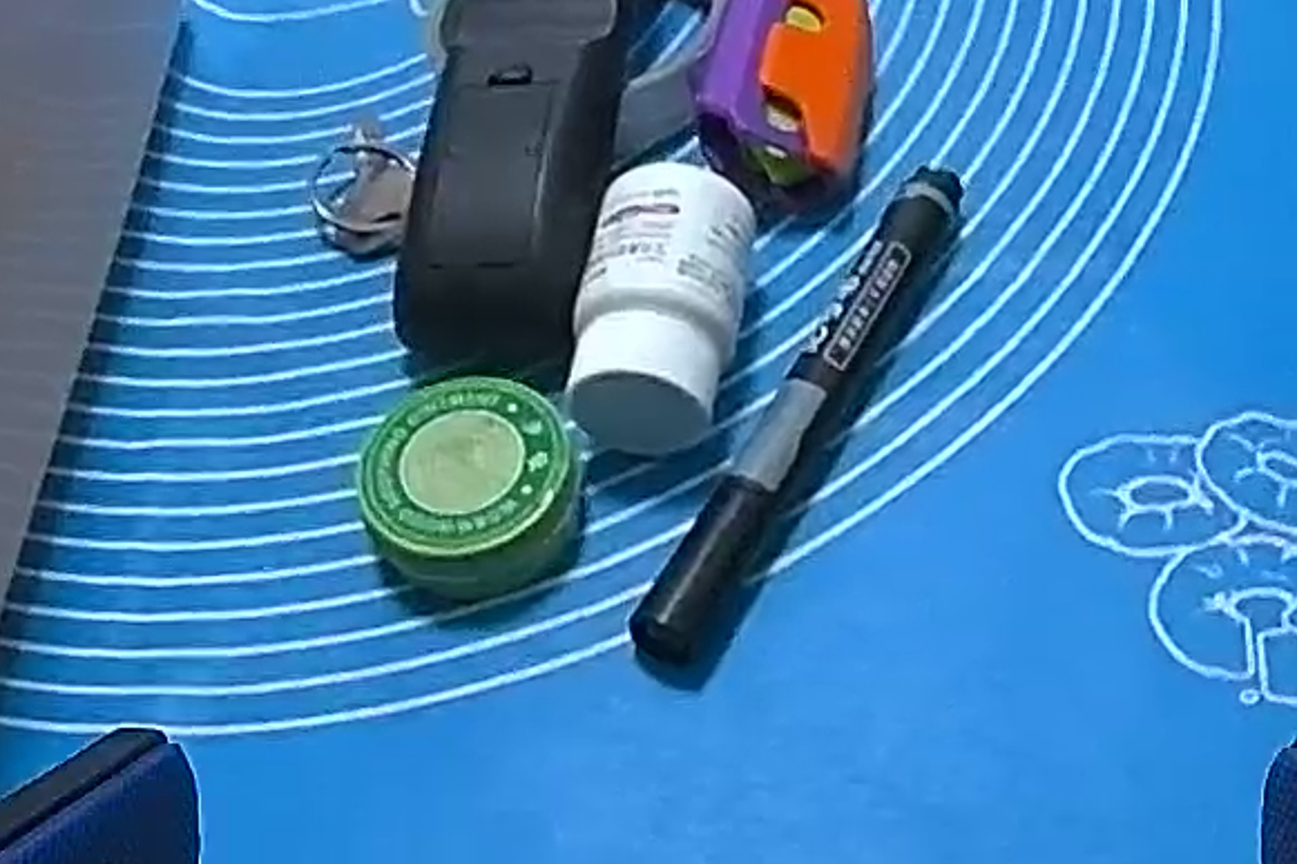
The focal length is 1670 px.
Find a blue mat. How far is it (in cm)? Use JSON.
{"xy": [1101, 50], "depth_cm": 45.8}
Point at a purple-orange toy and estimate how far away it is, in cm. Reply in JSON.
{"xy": [789, 72], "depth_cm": 42.5}
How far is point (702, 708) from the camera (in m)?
0.342
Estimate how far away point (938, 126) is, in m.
0.444
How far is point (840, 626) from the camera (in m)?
0.352
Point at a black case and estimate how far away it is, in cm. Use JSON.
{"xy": [521, 117], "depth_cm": 40.5}
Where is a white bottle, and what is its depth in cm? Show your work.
Location: (666, 306)
Endpoints: (630, 455), (688, 162)
Size in the image = √((688 − 630)² + (455 − 162)²) = 299 px
True size ≈ 7.0 cm
Distance = focal length × true size ÷ size in the image = 1670 × 7.0 ÷ 299 = 39.1 cm
